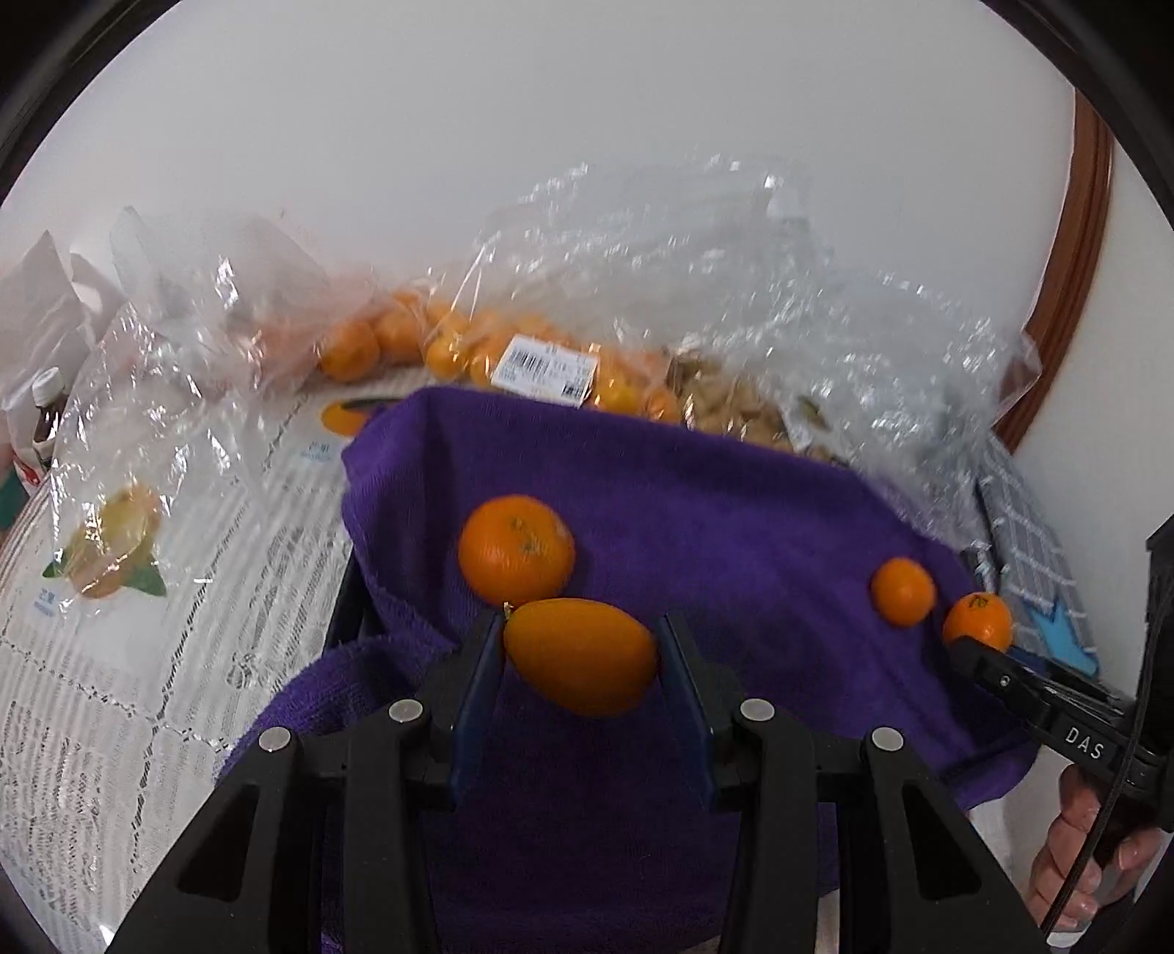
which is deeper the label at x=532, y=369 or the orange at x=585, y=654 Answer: That's the label.
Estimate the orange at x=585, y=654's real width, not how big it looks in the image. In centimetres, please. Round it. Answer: Something like 4cm.
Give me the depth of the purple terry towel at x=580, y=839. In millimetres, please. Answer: The depth is 106mm.
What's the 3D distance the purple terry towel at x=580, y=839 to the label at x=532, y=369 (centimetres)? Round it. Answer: Around 24cm, point to point.
